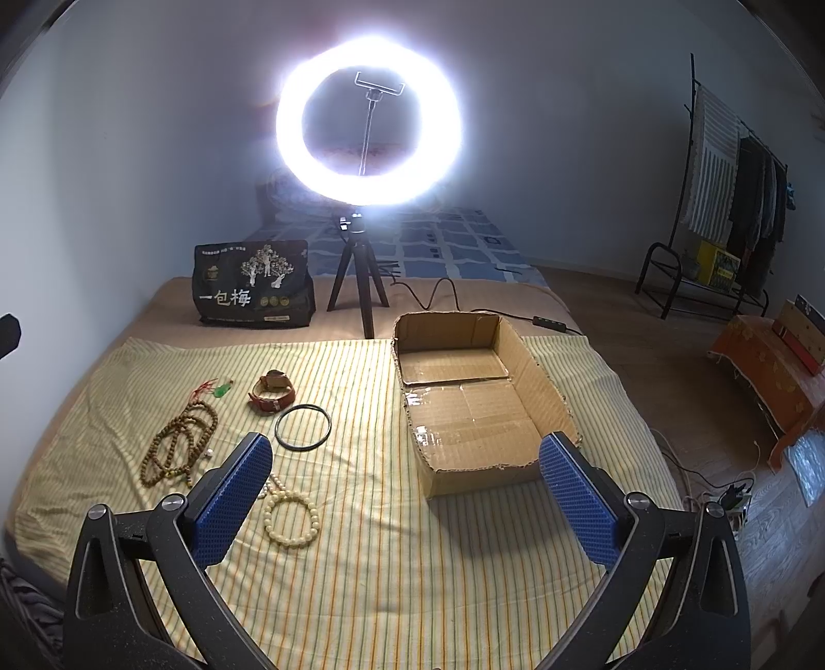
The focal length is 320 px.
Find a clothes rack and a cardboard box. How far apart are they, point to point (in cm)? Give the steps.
Clothes rack: at (674, 270), depth ≈ 136.2 cm
Cardboard box: at (479, 401), depth ≈ 40.4 cm
Gap across the image ≈ 160.2 cm
Depth gap = 136.2 − 40.4 = 95.8 cm
Straight-line distance = √(gap across the image² + depth gap²) = √(160.2² + 95.8²) = 186.7 cm
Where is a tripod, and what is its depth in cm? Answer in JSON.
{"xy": [359, 247], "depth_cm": 48.9}
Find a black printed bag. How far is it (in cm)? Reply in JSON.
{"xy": [253, 284], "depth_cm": 50.4}
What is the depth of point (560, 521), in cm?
26.1
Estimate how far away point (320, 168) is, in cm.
39.9
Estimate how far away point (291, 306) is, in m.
0.520
